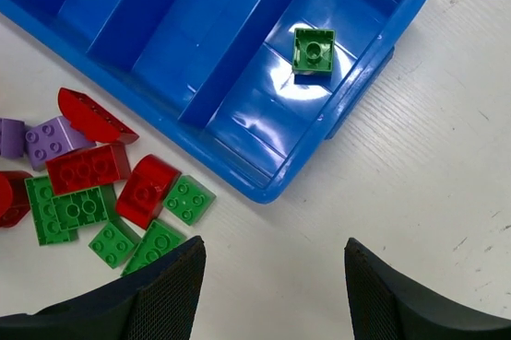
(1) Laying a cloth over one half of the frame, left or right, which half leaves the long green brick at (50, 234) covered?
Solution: Left
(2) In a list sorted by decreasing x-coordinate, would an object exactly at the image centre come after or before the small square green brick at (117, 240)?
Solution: Before
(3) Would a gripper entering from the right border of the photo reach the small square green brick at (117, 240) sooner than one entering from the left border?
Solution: No
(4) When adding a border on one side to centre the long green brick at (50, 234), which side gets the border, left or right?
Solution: Left
